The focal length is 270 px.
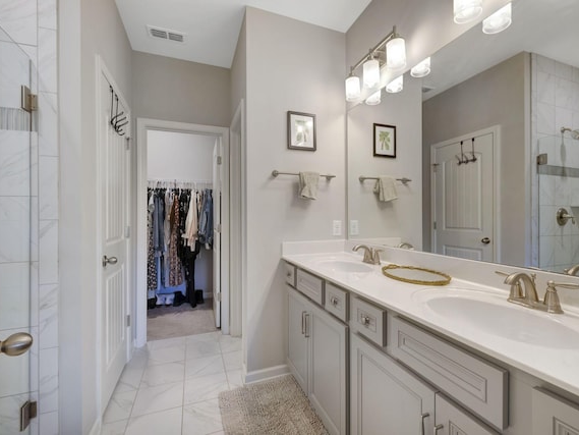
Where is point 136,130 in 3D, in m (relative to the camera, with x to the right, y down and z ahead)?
(-1.37, -0.78, 2.46)

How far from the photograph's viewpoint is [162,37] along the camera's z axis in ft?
7.54

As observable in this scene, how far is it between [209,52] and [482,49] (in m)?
2.21

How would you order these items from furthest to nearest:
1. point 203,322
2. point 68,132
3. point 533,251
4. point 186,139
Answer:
point 186,139 → point 203,322 → point 68,132 → point 533,251

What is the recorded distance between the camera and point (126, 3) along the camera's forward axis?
195 centimetres

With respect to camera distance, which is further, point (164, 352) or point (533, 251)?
point (164, 352)

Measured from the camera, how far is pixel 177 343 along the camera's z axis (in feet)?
8.37

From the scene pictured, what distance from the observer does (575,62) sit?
91 cm

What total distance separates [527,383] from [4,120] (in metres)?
1.97

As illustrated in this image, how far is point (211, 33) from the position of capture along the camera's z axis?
224cm

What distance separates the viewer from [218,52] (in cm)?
251

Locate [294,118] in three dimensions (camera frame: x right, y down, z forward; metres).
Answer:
(0.04, -0.74, 2.04)

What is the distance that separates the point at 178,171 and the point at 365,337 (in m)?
3.46

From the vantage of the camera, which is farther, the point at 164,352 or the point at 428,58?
the point at 164,352

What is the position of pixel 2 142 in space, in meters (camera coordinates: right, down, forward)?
(-1.21, -0.32, 1.16)

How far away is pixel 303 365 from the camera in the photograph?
5.64 feet

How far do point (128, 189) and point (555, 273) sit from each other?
2.70 meters

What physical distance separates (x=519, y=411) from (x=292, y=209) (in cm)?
160

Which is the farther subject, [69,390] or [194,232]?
[194,232]

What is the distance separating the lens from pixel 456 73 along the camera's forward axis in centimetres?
135

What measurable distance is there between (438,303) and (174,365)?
2.09m

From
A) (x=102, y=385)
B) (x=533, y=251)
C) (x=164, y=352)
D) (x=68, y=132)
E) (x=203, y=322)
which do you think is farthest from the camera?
(x=203, y=322)

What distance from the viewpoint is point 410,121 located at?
1660 mm
